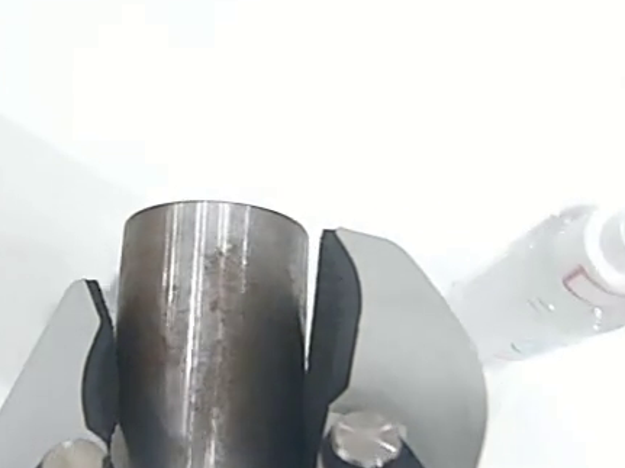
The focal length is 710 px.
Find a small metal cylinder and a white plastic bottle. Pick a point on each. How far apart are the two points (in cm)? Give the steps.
Small metal cylinder: pixel (212, 280), depth ≈ 10.4 cm
White plastic bottle: pixel (580, 274), depth ≈ 19.2 cm
Gap across the image ≈ 9.9 cm
Depth gap = 19.2 - 10.4 = 8.8 cm
Total distance = √(gap across the image² + depth gap²) = √(9.9² + 8.8²) = 13.2 cm
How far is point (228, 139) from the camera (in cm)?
31.0
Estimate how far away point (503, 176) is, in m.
0.309
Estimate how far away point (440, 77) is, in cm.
31.9
